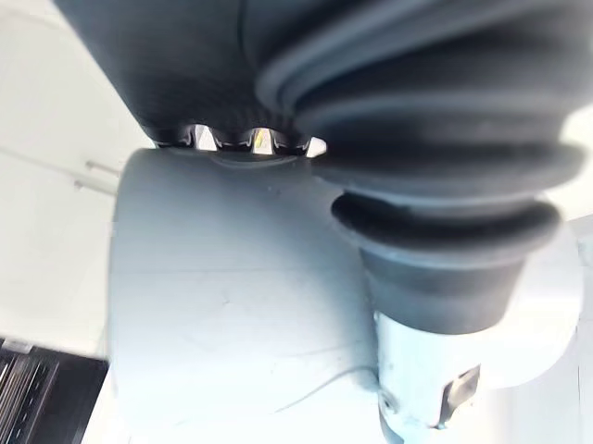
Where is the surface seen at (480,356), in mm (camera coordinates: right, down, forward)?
(44, 32, 70)

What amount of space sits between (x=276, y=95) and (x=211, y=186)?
3.5 centimetres

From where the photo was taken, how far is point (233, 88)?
67mm

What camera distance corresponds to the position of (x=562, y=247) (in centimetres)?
9.1

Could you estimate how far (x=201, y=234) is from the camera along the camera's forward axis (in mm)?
78

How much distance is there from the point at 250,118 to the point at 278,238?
0.035m

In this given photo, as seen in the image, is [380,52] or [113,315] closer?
[380,52]

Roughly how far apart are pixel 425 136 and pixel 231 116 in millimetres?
52

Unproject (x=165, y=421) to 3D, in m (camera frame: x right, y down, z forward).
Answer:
(-0.036, 0.050, 0.073)

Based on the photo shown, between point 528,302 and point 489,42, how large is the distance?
84 mm

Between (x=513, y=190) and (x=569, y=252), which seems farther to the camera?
(x=569, y=252)

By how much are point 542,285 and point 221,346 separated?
0.328 ft

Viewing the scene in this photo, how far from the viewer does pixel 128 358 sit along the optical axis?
70 millimetres

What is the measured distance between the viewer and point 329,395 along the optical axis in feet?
0.255

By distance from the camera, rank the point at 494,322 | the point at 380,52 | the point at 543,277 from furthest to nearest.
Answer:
the point at 543,277, the point at 494,322, the point at 380,52

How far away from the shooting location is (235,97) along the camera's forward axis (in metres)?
0.070

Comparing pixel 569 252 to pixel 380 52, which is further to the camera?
pixel 569 252

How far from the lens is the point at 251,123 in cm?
8.2

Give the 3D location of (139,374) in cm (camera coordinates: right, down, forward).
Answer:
(-4.1, 3.6, 7.0)

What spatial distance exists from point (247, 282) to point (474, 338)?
0.057 meters

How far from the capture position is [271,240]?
7.9 cm

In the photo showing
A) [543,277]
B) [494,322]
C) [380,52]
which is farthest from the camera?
[543,277]

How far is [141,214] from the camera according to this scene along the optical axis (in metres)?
0.078
